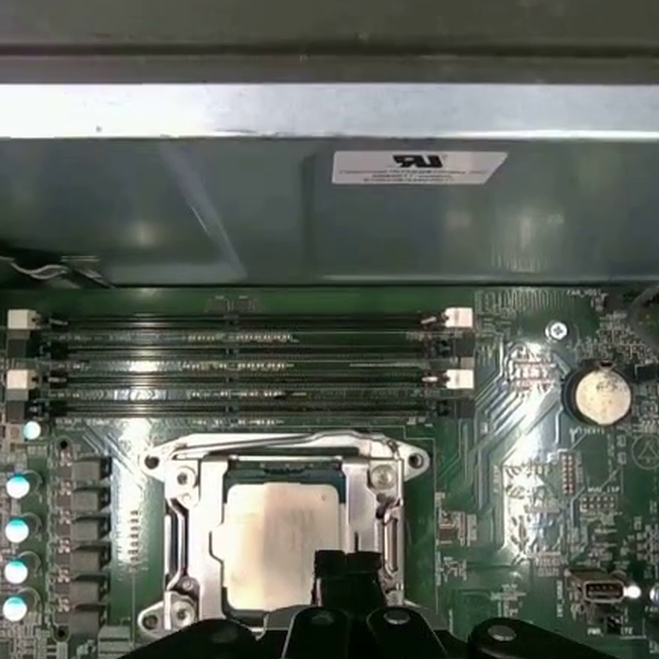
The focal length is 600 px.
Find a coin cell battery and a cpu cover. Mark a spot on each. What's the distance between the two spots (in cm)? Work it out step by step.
Coin cell battery: pixel (600, 393), depth ≈ 21.1 cm
Cpu cover: pixel (279, 464), depth ≈ 21.1 cm
Offset across the image ≈ 11.6 cm
Depth offset = 21.1 − 21.1 = 0.0 cm
Distance = √(offset across the image² + depth offset²) = √(11.6² + 0.0²) = 11.6 cm
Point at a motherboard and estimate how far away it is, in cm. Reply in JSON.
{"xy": [538, 493], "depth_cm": 21.5}
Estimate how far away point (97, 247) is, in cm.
18.0
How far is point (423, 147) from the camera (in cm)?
7.5
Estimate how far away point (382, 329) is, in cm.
21.6
